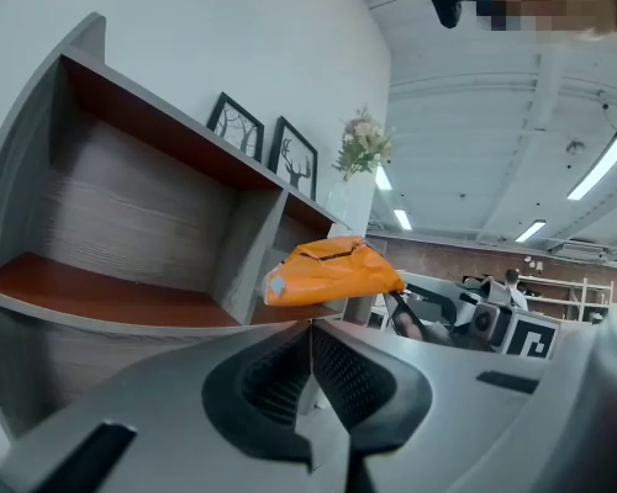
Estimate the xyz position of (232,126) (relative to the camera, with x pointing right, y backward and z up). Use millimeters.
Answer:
(-141, -284, 216)

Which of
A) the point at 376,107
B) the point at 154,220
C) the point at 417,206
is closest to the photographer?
the point at 154,220

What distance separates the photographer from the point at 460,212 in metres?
3.012

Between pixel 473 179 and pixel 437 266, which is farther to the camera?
pixel 437 266

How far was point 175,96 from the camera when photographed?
0.215 m

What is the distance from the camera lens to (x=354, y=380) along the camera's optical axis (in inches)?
2.90

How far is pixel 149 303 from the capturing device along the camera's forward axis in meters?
0.204

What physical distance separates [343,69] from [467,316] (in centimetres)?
89.2

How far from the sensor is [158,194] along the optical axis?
24.1 cm

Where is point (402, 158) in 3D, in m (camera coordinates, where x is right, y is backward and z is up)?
(1.382, -2.337, 1.265)

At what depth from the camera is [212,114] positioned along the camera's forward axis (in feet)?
0.805

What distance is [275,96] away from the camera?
1.197 ft

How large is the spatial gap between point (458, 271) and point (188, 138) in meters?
5.200

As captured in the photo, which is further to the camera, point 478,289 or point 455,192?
point 455,192

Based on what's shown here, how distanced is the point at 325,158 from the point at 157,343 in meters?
0.592

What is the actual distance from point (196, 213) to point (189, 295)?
0.466 feet

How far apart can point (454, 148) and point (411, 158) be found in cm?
61.9

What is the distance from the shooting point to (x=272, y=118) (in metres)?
0.372

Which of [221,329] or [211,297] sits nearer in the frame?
[221,329]

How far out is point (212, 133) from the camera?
0.173 meters

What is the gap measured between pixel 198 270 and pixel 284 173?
10.43 inches

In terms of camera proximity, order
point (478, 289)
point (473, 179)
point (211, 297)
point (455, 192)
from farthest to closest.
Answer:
point (455, 192) → point (473, 179) → point (211, 297) → point (478, 289)

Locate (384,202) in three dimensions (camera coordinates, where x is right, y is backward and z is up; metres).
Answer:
(1.565, -3.579, 0.883)
